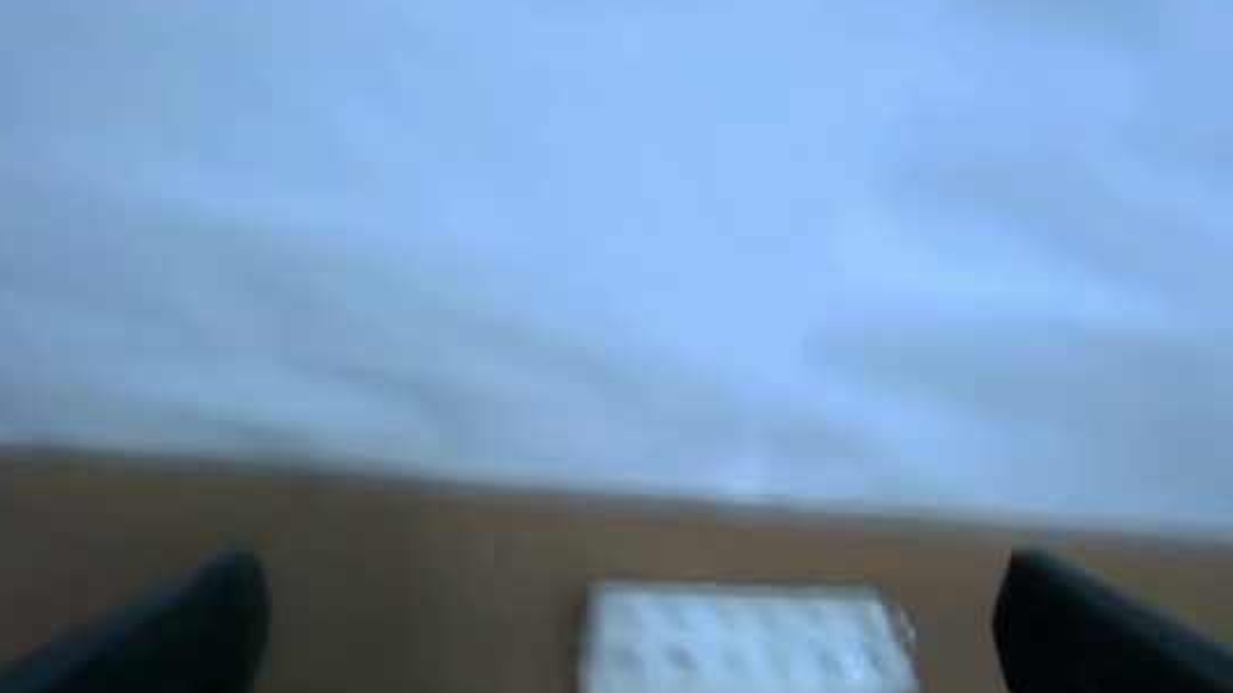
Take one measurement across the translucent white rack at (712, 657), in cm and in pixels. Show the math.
Physical size ≈ 19.5 cm
Opposite edges: (583, 657), (910, 657)
Size in the image = 910 − 583 = 327 px
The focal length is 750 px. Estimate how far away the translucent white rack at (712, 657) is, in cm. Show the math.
Distance from the camera = focal length × physical size ÷ size in the image = 750 × 19.5 ÷ 327 = 44.7 cm
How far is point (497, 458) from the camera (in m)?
0.58
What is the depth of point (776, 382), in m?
0.54
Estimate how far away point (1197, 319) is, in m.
0.53
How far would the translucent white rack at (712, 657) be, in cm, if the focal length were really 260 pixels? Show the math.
Distance from the camera = focal length × physical size ÷ size in the image = 260 × 19.5 ÷ 327 = 15.5 cm
